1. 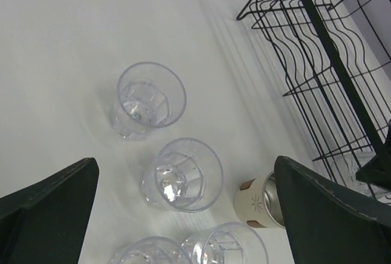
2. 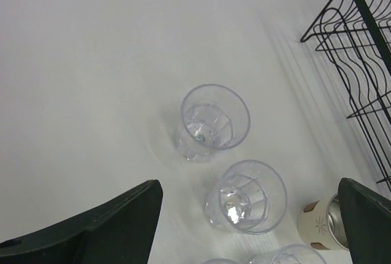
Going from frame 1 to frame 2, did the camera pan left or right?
Left
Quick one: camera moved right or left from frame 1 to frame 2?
Left
